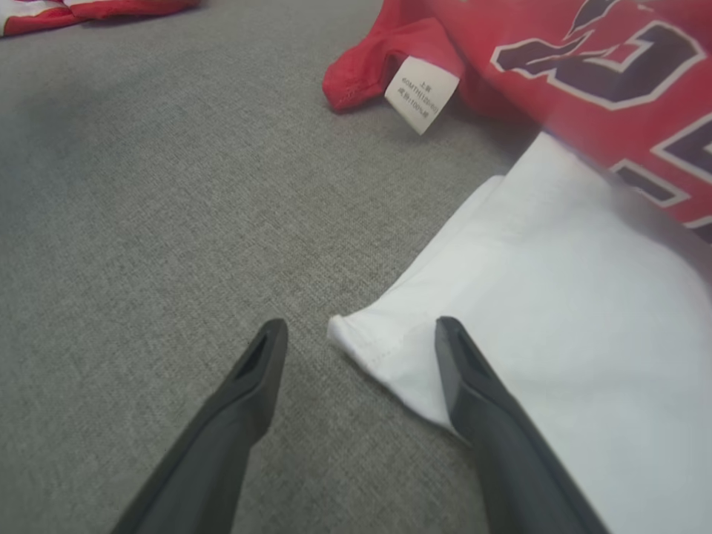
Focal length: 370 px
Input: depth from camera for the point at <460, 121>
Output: 18.0 cm.
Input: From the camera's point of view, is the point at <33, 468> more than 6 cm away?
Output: Yes.
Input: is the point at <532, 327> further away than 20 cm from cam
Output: No.
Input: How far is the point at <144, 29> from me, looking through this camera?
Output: 29.0 cm.
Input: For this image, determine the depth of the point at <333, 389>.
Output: 10.2 cm.
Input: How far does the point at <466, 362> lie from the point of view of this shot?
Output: 8.5 cm.
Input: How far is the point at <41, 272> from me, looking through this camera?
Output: 14.7 cm.
